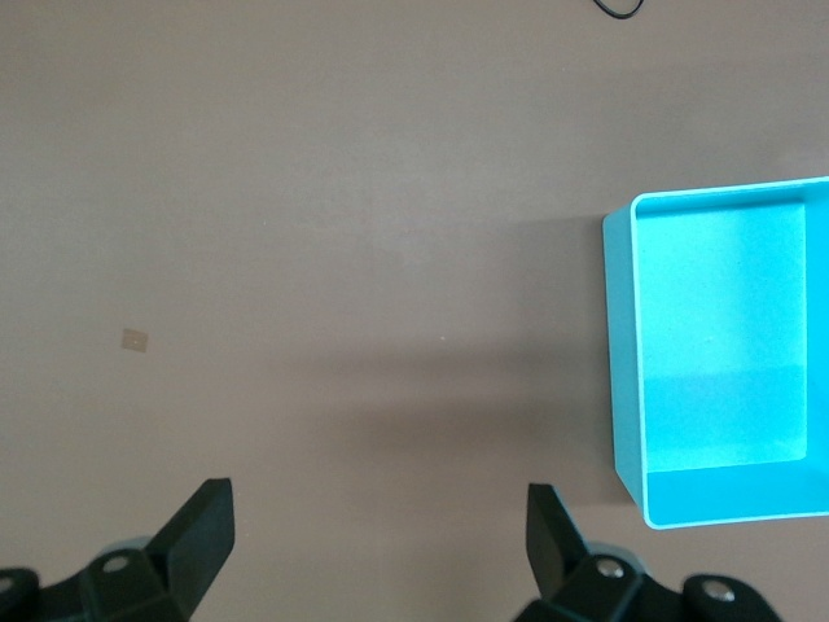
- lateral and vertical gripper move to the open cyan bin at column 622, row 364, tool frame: 22.8 centimeters to the right, 3.6 centimeters down
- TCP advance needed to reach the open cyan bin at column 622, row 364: 35.4 centimeters
